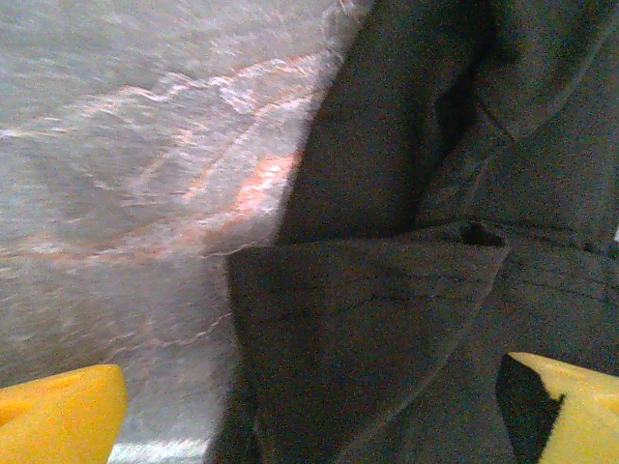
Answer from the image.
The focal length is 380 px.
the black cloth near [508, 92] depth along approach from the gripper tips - 5.6 cm
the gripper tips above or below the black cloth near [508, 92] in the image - below
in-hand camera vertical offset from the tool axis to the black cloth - up 6.0 cm
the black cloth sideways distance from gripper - right 6.1 cm
